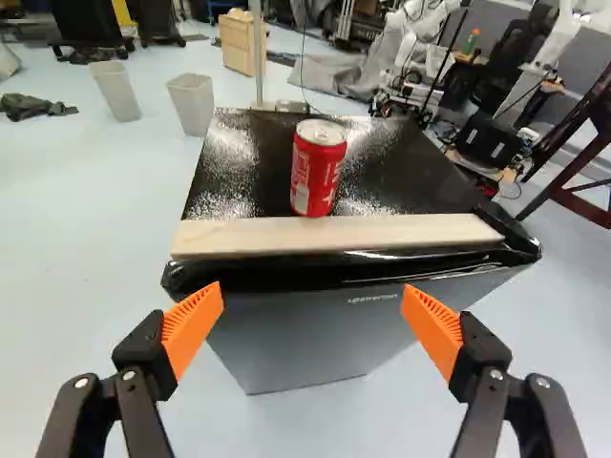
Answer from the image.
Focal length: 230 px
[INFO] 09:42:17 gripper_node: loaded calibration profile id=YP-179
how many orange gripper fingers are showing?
There are two orange gripper fingers.
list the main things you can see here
I can see a red can, a pale strip, a box-like stand with a shiny black top, two grey bins, a gripper with orange fingers, and robot arms in the background.
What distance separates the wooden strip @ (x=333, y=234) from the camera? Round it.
approx. 0.29 meters
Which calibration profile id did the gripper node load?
The gripper node loaded calibration profile YP-179.
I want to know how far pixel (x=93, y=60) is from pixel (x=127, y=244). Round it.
approx. 3.33 meters
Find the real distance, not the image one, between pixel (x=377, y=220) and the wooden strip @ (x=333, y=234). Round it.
approx. 0.07 meters
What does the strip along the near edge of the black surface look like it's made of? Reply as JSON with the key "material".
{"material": "wood"}
